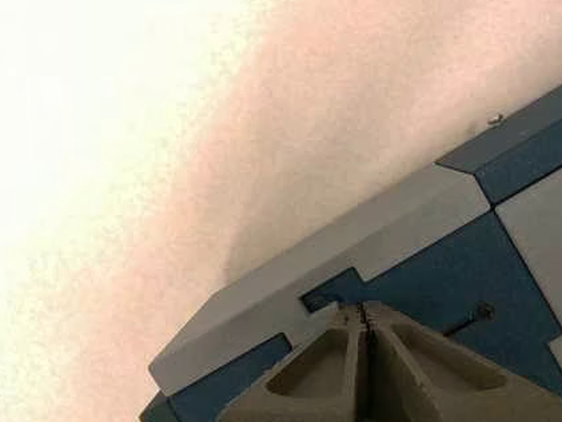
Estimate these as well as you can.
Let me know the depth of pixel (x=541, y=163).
5.4 inches
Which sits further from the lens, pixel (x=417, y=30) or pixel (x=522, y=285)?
pixel (x=417, y=30)
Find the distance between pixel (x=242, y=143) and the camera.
9.2 inches
